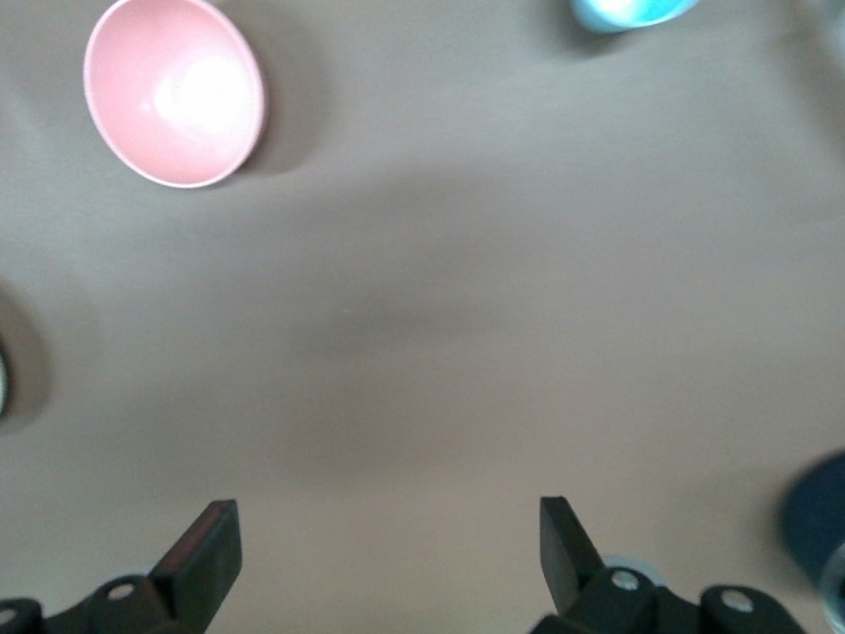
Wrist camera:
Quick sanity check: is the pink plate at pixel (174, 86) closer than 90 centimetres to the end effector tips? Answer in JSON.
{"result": true}

